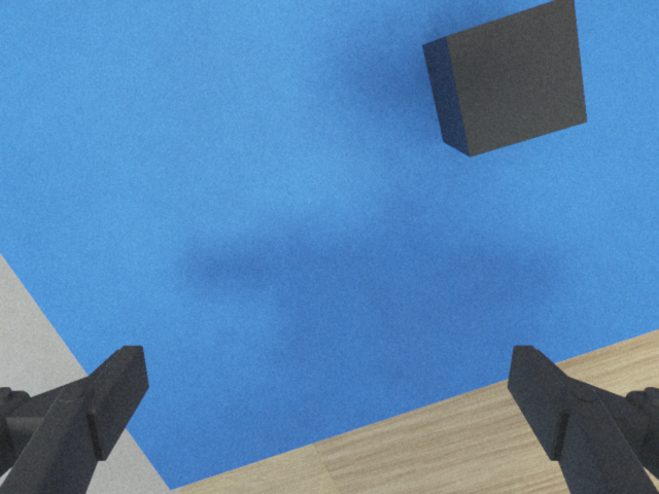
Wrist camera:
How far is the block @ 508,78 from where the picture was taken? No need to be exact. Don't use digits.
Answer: nineteen centimetres
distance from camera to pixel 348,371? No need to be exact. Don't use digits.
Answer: thirty centimetres
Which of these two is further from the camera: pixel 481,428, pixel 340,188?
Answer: pixel 481,428
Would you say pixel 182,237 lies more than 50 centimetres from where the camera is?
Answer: nope
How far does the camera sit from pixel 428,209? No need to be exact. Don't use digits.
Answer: twenty-six centimetres
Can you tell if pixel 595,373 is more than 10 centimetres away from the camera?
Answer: yep
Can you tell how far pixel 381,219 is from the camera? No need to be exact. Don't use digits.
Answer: twenty-six centimetres
